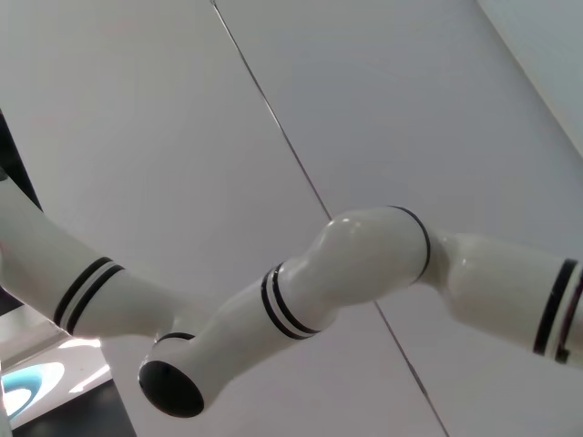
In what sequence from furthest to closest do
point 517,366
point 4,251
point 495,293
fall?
1. point 517,366
2. point 4,251
3. point 495,293

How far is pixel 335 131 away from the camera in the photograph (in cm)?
85.4

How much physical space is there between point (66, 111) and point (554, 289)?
0.778 m

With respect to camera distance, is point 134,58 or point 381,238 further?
point 134,58

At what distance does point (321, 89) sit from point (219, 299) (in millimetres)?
360

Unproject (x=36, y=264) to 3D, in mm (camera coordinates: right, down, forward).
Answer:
(-233, 40, 497)

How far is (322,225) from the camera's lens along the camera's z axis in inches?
32.64

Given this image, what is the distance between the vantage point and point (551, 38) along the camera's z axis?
0.809 metres

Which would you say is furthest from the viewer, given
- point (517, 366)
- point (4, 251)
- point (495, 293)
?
point (517, 366)

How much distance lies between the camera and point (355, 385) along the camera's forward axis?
788 millimetres

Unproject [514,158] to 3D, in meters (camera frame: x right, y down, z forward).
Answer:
(0.323, -0.091, 0.828)

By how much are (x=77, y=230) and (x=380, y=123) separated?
19.44 inches

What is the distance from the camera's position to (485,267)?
0.404m

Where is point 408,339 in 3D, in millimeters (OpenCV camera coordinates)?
(159, 172, 795)

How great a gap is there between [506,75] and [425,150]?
17.0cm

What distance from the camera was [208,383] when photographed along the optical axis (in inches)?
17.75

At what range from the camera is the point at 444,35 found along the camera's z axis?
2.845 feet

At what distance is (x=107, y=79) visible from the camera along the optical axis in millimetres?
898

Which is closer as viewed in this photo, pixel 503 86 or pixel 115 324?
pixel 115 324

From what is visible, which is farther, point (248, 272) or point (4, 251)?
point (248, 272)

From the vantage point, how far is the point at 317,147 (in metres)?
0.851

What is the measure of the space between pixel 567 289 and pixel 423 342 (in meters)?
0.428

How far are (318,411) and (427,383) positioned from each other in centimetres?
16.0
